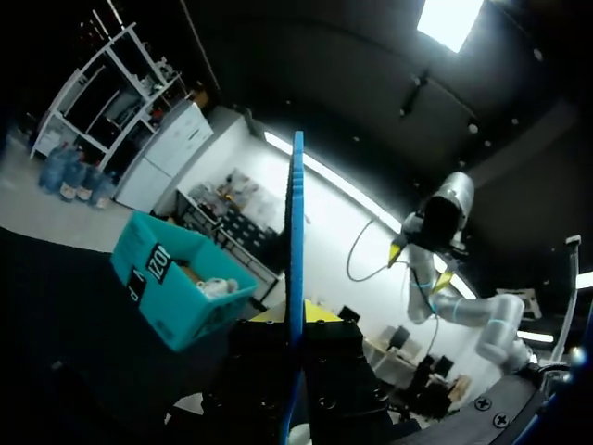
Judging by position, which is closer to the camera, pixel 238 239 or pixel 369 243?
pixel 238 239

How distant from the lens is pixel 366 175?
314.8cm

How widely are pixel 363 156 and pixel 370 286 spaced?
2257 millimetres

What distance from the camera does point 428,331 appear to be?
2.776 m

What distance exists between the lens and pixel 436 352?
8.666ft

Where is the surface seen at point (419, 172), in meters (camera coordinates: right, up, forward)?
(1.926, 0.862, 2.569)

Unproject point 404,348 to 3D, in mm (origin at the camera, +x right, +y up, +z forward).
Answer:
(2005, -2251, 2741)

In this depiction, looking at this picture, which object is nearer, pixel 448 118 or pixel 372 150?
pixel 448 118

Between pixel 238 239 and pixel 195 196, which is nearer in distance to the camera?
pixel 238 239

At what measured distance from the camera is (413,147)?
89.08 inches

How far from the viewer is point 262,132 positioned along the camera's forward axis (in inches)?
136.60

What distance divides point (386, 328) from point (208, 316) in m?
3.446

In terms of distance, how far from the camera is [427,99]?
1.470 m

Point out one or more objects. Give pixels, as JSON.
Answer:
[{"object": "insole", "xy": [296, 241]}]

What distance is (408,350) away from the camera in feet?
8.928

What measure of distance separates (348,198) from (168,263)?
3.357m

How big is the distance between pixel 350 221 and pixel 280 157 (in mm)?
1822

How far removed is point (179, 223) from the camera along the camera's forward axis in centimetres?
328.3
